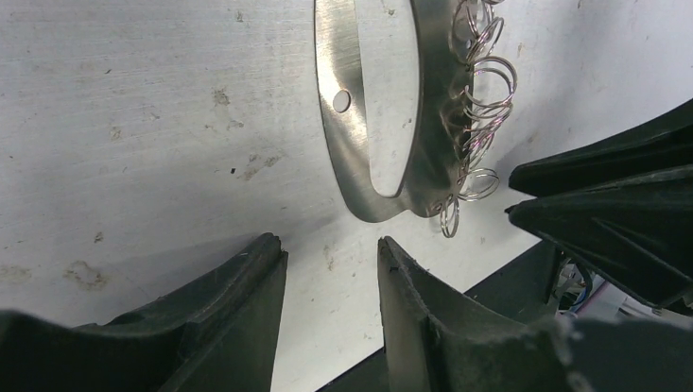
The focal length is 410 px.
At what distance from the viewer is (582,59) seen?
0.869 ft

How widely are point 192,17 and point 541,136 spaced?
22.9 centimetres

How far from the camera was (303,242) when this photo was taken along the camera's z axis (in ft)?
0.531

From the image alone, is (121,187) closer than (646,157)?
Yes

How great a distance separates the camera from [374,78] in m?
0.156

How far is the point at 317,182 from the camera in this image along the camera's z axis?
0.511ft

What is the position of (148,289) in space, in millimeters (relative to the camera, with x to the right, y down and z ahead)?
(-62, 29, 126)

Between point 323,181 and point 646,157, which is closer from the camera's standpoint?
point 323,181

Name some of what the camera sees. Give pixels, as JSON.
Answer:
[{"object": "ring chain", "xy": [482, 105]}, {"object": "keyring", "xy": [340, 144]}]

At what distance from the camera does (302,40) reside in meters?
0.130

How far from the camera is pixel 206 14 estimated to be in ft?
0.357

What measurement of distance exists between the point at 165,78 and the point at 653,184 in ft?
0.646

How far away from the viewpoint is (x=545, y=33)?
0.223 m

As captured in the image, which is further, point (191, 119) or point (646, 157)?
point (646, 157)

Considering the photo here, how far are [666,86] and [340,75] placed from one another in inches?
16.39

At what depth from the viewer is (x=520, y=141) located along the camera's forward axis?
0.818ft

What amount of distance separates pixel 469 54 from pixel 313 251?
0.113 metres

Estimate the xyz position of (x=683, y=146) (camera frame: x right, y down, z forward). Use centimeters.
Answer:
(15.5, -2.3, 18.8)
